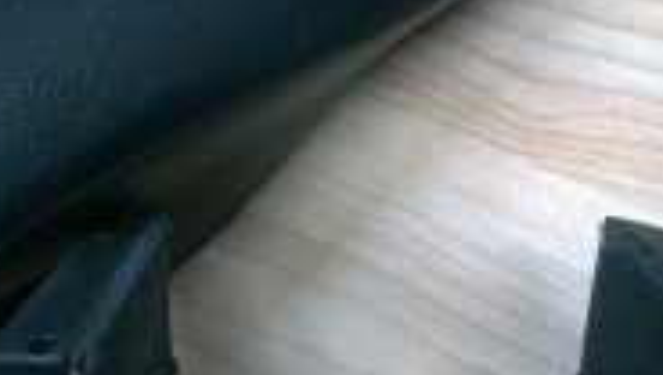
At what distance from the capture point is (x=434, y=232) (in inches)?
5.22

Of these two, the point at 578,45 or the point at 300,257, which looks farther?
the point at 578,45

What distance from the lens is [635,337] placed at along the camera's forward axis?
0.087 meters

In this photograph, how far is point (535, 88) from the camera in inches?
5.95

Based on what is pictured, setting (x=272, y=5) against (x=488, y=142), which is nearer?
(x=272, y=5)

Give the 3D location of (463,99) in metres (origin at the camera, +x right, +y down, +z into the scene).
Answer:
(0.024, -0.016, 0.149)

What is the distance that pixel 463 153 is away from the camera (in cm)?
14.2

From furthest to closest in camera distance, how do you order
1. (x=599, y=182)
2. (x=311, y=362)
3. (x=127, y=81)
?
(x=599, y=182)
(x=311, y=362)
(x=127, y=81)

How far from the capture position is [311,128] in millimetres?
141

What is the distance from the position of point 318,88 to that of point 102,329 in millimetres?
56

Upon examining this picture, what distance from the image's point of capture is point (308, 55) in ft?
0.335

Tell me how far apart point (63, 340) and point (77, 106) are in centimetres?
2.7

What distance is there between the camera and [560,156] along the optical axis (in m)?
0.142

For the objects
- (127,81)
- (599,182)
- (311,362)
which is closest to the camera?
(127,81)

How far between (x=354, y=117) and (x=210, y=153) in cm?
5.1

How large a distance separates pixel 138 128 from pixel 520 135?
0.081m

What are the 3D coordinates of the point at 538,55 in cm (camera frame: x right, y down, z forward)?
(4.0, -2.5, 15.6)

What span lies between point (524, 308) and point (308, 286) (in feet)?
0.114

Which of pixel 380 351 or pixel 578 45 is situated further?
pixel 578 45

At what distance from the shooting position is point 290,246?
0.130m

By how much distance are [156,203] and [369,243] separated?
0.045 meters

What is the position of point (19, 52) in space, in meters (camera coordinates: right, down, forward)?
(-0.032, -0.014, 0.080)

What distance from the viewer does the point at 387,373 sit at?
0.119 meters
